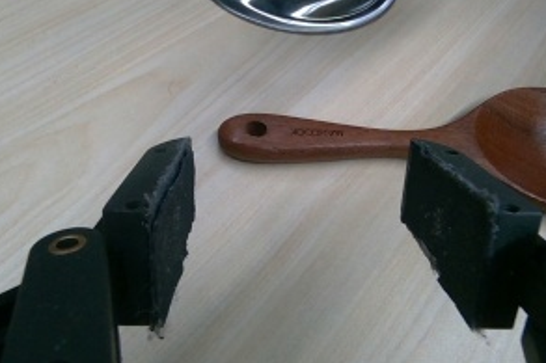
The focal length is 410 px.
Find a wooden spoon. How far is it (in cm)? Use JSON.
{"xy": [539, 134], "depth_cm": 21.4}
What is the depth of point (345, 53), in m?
0.242
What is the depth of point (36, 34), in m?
0.224
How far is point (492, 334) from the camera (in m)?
0.166
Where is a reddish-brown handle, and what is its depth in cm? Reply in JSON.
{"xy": [259, 138], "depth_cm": 18.9}
